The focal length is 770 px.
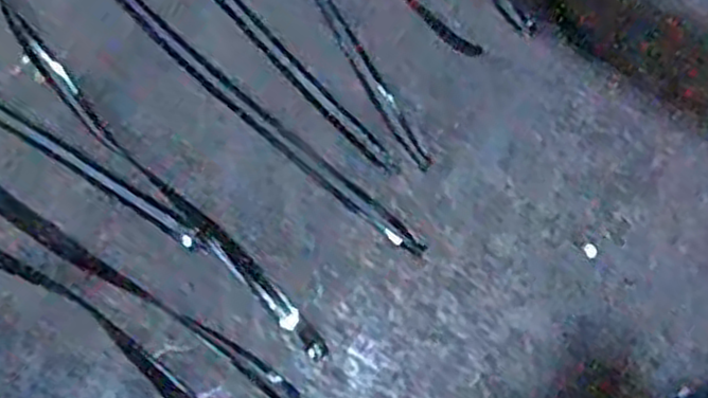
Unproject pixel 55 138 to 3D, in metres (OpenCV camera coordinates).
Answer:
(-0.238, -0.050, 0.658)

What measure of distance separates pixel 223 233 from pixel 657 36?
15.90 inches

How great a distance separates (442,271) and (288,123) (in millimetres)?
178

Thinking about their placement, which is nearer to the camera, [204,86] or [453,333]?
[453,333]

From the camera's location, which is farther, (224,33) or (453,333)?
(224,33)

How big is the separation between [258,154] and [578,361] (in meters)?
0.307

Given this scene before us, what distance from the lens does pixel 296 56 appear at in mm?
668

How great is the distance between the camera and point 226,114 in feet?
2.161

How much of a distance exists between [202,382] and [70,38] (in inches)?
12.49

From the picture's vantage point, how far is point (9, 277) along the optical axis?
0.623 metres

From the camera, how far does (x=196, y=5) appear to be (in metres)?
0.685

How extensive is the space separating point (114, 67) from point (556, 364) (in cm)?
44.0

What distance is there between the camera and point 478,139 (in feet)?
2.079

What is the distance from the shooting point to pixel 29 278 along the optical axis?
62.3 centimetres

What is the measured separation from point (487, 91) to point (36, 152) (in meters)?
0.369

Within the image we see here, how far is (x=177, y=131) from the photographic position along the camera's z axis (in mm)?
658

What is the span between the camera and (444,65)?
0.655 meters

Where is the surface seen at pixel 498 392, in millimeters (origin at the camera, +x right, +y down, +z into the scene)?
(113, 148, 584)

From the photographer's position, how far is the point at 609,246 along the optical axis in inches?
23.86

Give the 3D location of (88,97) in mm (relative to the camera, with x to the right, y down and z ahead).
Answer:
(-217, -85, 671)
